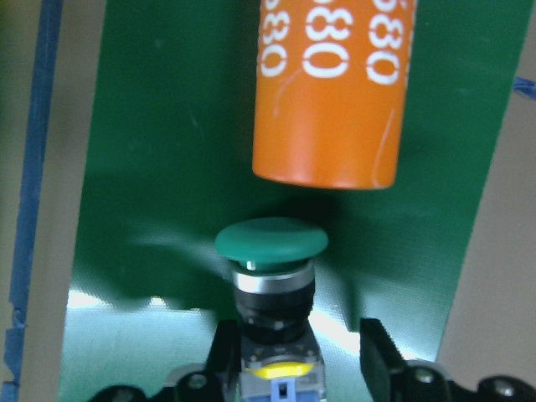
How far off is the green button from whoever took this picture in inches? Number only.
4.8

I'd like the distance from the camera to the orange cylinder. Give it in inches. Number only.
3.9

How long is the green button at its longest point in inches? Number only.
1.4

